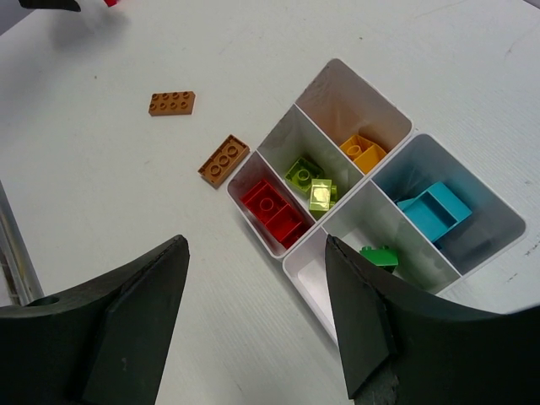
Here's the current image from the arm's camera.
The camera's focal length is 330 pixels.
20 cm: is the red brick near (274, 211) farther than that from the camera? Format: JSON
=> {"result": true}
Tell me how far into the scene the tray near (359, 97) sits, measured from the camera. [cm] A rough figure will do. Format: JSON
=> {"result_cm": 28}
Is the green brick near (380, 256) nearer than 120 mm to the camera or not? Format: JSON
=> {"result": false}
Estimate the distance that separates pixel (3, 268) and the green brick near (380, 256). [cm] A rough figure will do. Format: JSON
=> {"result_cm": 49}
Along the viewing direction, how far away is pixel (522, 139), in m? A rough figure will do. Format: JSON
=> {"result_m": 0.35}
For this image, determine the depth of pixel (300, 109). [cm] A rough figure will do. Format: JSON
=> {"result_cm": 29}
